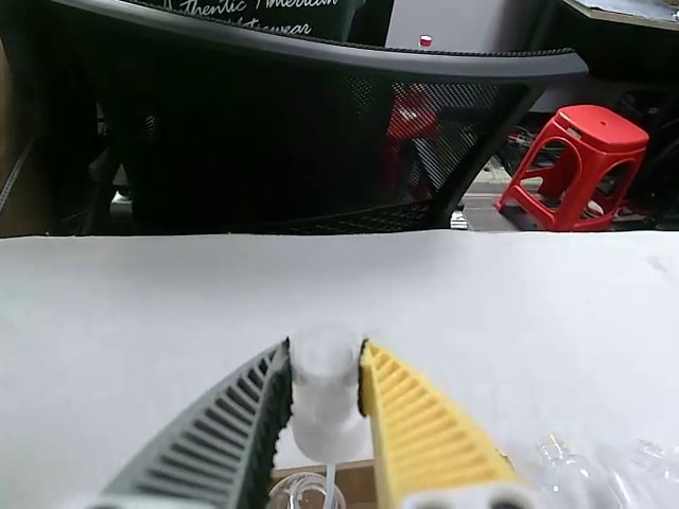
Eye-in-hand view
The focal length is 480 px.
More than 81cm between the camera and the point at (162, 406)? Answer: no
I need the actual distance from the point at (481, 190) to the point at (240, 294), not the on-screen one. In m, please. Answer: About 1.615m apart.
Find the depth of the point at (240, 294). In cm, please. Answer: Estimated at 41.4cm.
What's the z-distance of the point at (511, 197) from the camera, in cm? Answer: 174.4cm or so.
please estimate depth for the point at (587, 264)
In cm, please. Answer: The camera is 51.7cm from the point at (587, 264).
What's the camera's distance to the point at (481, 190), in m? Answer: The depth is 1.870m.
